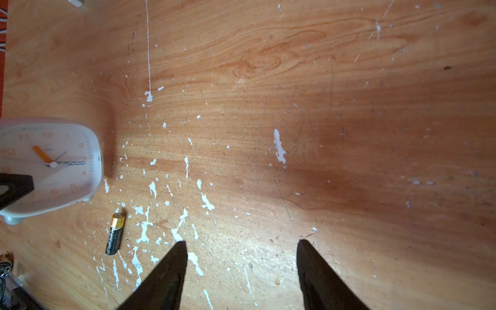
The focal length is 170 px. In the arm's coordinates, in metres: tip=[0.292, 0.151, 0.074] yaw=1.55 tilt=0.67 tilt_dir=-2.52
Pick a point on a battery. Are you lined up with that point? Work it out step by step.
Battery: pixel (119, 216)
Spot straight below the gripper: (274, 218)
Gap right in the picture ≈ -0.205 m
Gap up in the picture ≈ -0.023 m
Picture right, in the arm's axes = (cos(yaw), sin(yaw)) = (cos(1.55), sin(1.55)) = (0.021, 1.000)
Picture up, in the arm's axes = (-sin(yaw), cos(yaw)) = (-1.000, 0.021)
Move = gap right * picture right + gap up * picture up = -0.205 * (0.021, 1.000) + (-0.023) * (-1.000, 0.021) = (0.019, -0.205) m
New position = tip + move = (0.292, 0.151) + (0.019, -0.205) = (0.311, -0.054) m
Distance to move = sqrt(0.019^2 + (-0.205)^2) = 0.206 m
Lined up (within 0.02 m)? 0.206 >= 0.02, so no
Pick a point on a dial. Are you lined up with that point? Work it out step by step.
Dial: pixel (52, 152)
Spot straight below the gripper: (274, 218)
Gap right in the picture ≈ -0.240 m
Gap up in the picture ≈ 0.053 m
Picture right, in the arm's axes = (cos(yaw), sin(yaw)) = (cos(1.55), sin(1.55)) = (0.021, 1.000)
Picture up, in the arm's axes = (-sin(yaw), cos(yaw)) = (-1.000, 0.021)
Move = gap right * picture right + gap up * picture up = -0.240 * (0.021, 1.000) + 0.053 * (-1.000, 0.021) = (-0.058, -0.239) m
New position = tip + move = (0.292, 0.151) + (-0.058, -0.239) = (0.234, -0.088) m
Distance to move = sqrt((-0.058)^2 + (-0.239)^2) = 0.246 m
Lined up (within 0.02 m)? 0.246 >= 0.02, so no
